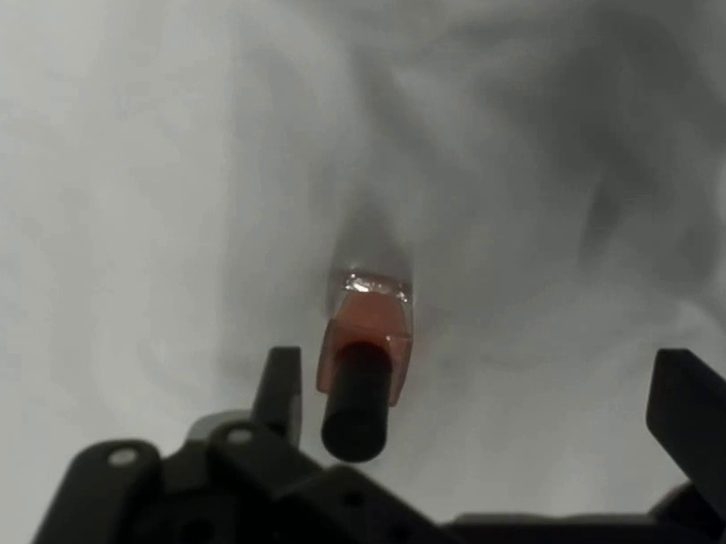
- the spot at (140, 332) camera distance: 246 millimetres
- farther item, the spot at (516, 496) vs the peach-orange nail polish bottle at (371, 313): the spot at (516, 496)
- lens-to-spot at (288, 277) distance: 234 millimetres
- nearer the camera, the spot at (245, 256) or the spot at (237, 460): the spot at (237, 460)
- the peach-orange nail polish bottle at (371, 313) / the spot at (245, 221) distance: 57 millimetres
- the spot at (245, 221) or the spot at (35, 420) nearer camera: the spot at (245, 221)
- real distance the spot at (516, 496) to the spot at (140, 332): 160 millimetres
